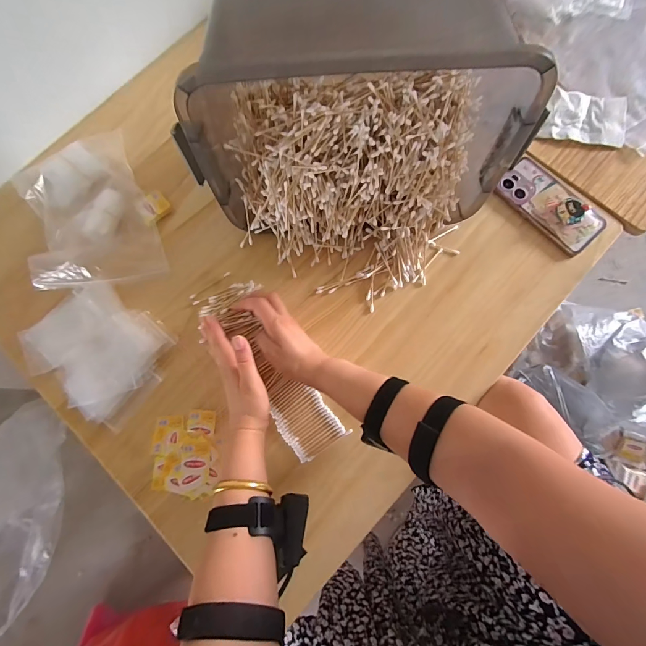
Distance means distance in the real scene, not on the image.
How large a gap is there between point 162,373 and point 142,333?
6.5 cm

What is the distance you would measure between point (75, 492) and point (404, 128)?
3.664 feet

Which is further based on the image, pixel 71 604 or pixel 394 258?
pixel 71 604

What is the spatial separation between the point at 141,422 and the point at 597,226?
722 mm

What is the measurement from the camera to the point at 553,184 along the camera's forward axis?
21.10 inches

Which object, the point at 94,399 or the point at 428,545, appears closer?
the point at 94,399

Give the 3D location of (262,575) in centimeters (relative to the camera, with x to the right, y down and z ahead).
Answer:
(-5.6, 23.3, 32.3)

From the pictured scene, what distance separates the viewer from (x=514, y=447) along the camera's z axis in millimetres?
266

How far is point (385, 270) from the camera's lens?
20.18 inches

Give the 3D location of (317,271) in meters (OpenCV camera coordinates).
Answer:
(-0.008, -0.077, 0.525)

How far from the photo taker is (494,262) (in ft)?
1.724

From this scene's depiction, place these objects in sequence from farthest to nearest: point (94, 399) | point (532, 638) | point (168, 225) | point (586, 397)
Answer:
point (586, 397) → point (168, 225) → point (94, 399) → point (532, 638)

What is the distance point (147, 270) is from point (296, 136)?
0.953 ft

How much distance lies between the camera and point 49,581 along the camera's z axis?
885 mm

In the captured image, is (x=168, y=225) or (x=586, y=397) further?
(x=586, y=397)

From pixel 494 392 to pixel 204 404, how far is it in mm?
395

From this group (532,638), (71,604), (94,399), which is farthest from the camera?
(71,604)

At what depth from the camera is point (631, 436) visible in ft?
2.468

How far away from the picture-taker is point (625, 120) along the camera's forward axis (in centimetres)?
57.3

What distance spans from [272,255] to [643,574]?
48.8 centimetres

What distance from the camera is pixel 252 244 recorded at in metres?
0.532

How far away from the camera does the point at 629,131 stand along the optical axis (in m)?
0.569

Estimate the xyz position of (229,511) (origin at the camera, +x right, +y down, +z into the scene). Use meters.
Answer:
(-0.095, 0.191, 0.354)
